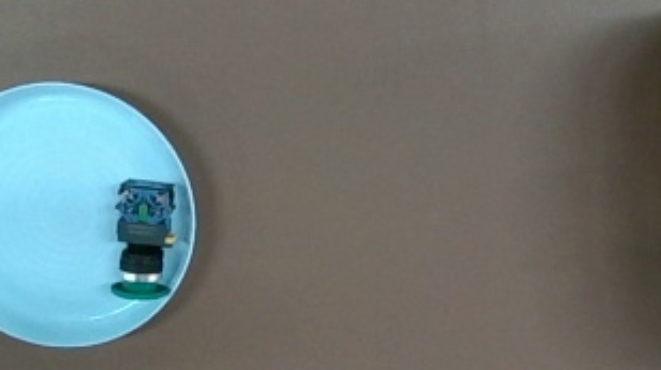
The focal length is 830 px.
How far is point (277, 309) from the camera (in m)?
0.59
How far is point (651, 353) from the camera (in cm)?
60.0
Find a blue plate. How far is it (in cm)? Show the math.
Location: (28, 170)
Endpoints: (58, 84), (58, 345)
Apparent size = 345 − 84 = 261 px
True size ≈ 18.2 cm
Distance = focal length × true size / apparent size = 830 × 18.2 / 261 = 57.9 cm
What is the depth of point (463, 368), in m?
0.60
